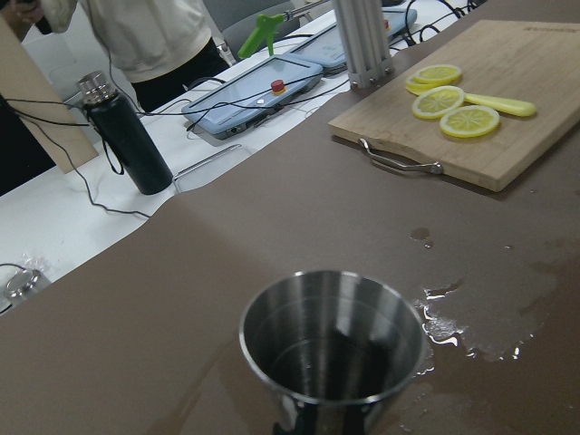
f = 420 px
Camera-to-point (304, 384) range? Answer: 7.5 inches
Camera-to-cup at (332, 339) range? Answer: 7.3 inches
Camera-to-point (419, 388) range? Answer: 10.8 inches
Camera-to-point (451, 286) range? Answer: 12.8 inches
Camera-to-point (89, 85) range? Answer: 26.8 inches
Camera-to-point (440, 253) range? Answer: 13.9 inches
